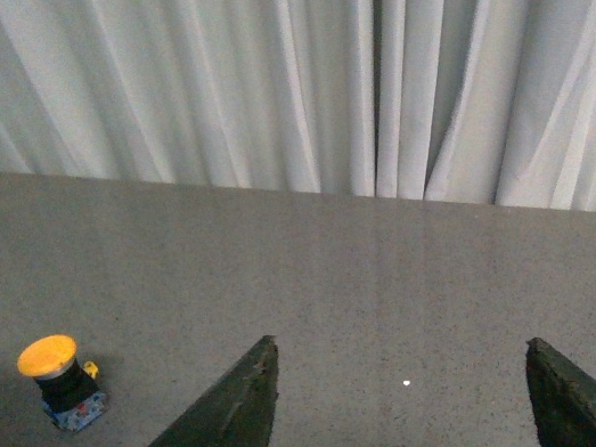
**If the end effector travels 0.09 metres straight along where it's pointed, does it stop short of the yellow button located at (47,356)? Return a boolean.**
True

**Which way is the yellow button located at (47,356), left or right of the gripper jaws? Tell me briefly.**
Left!

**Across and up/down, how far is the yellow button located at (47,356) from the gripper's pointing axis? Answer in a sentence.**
You'd move 0.236 metres to the left and 0.159 metres down.

